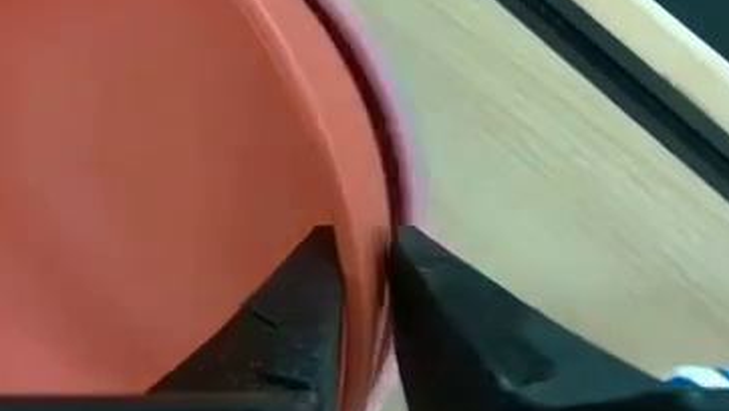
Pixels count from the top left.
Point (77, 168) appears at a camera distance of 13.9 centimetres.
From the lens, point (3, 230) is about 14.4 centimetres away.
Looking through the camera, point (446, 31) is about 22.0 centimetres away.
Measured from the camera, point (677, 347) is 22.5 centimetres away.
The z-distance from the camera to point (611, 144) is 22.0 centimetres.
